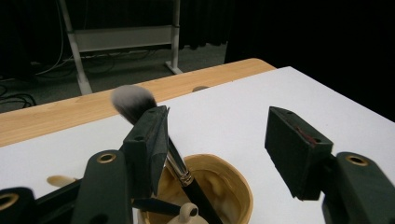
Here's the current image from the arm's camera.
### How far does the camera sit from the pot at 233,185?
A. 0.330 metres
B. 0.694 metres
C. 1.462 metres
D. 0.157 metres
D. 0.157 metres

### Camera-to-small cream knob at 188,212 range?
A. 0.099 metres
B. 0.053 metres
A. 0.099 metres

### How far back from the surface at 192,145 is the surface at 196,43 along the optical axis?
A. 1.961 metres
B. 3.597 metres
A. 1.961 metres

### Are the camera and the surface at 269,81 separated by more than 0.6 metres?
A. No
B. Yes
A. No

